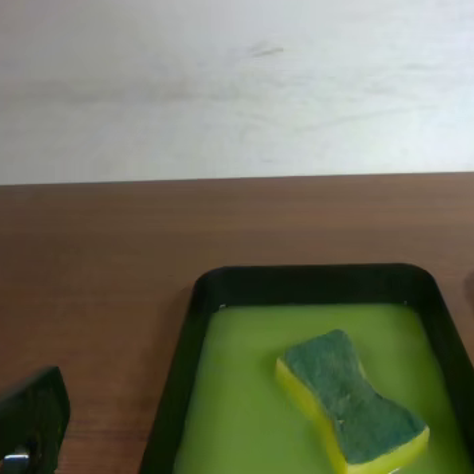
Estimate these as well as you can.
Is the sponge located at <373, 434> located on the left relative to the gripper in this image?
nope
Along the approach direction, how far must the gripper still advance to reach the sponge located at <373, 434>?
approximately 9.6 cm
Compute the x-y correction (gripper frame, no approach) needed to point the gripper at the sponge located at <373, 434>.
right: 5.0 cm, down: 13.4 cm
